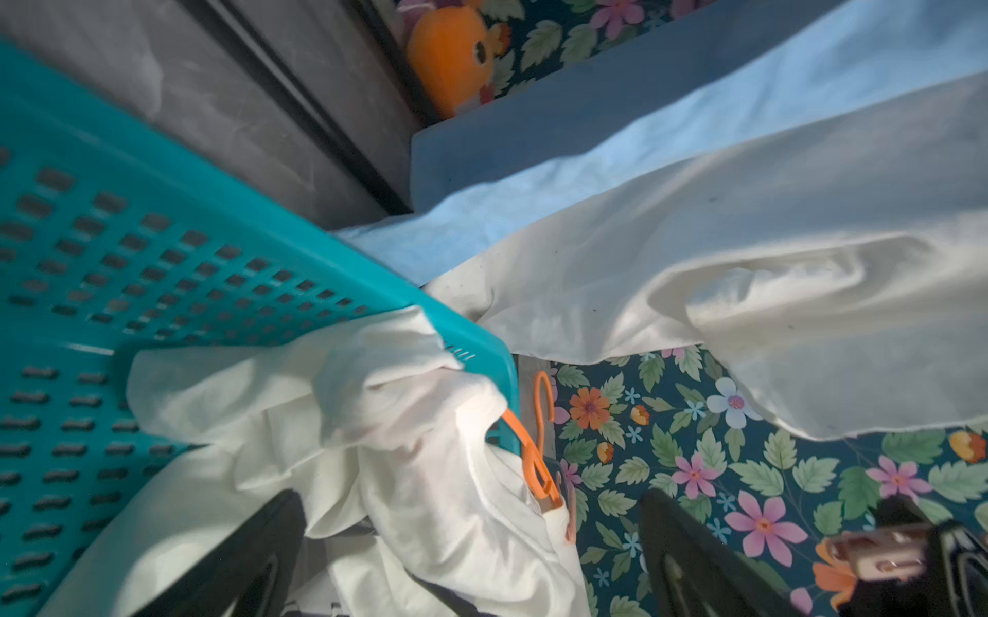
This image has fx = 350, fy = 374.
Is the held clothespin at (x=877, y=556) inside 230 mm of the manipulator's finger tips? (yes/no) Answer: no
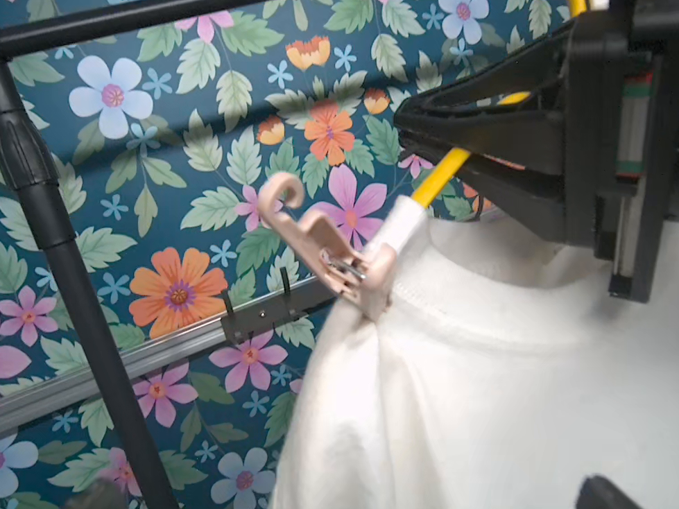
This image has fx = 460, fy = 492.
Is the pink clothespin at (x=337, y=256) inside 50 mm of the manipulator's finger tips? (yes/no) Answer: no
